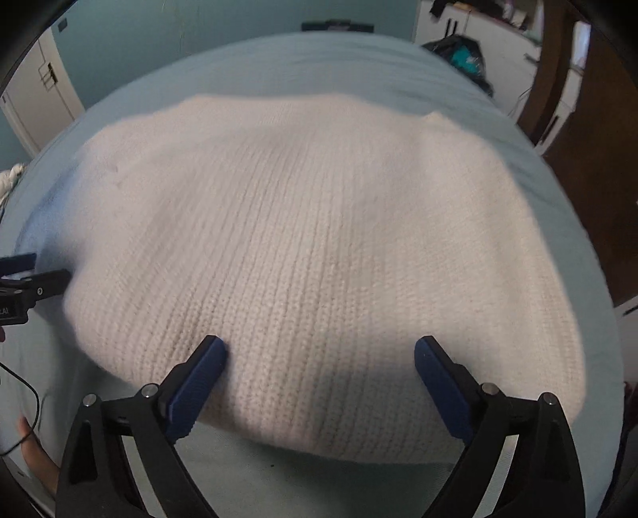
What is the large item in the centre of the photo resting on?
The knitted item is resting on a surface covered with pale blue-green fabric.

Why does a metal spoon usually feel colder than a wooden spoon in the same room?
Metal conducts heat away from the hand more quickly than wood does.

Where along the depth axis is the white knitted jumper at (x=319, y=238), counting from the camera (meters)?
0.124 metres

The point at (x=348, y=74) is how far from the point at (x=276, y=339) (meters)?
0.411 metres

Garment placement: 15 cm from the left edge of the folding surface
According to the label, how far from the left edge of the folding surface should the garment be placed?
The garment should be placed 15 cm from the left edge of the folding surface.

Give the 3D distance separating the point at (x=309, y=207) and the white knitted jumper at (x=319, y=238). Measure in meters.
0.023 metres

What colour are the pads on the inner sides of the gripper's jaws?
Dark blue

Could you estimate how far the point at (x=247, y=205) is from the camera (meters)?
0.134 metres

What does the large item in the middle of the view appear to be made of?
Ribbed knitted yarn

